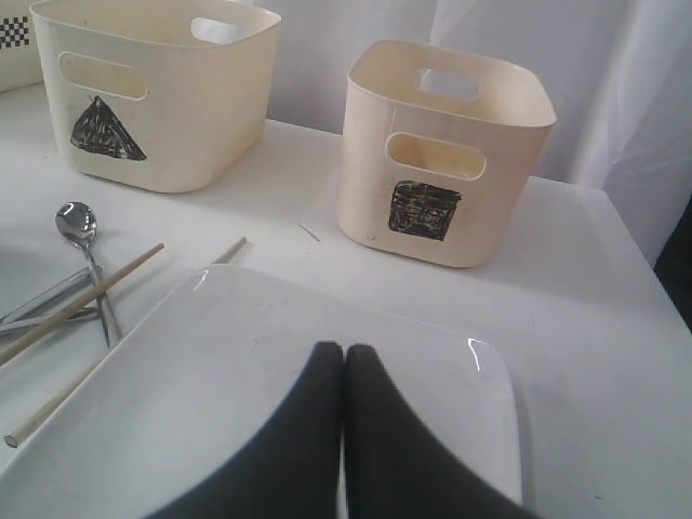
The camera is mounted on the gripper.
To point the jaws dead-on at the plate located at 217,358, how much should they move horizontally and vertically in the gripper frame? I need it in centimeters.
It's 7.9 centimeters to the left and 12.2 centimeters down in the gripper's frame.
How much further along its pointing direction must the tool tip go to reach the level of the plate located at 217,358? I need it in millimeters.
I'd say 196 millimeters.
